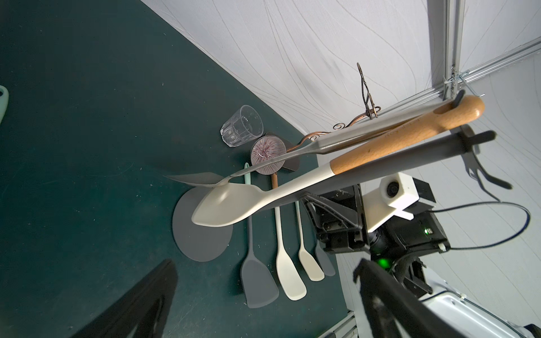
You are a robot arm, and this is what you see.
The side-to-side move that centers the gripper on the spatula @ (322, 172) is 6.0 cm to the right.
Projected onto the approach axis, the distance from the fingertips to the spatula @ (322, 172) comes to 11.7 cm.
